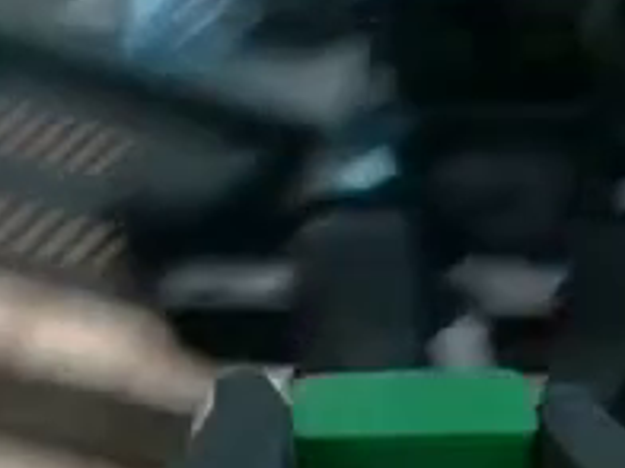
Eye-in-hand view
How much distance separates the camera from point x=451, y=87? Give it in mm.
216 millimeters.

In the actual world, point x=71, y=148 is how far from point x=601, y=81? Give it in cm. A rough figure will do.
86 centimeters.

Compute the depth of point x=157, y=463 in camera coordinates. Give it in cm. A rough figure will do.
70 centimeters.

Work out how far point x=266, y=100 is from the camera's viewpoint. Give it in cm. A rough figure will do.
99 centimeters.

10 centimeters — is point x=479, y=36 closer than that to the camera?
No.

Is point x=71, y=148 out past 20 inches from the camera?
Yes.

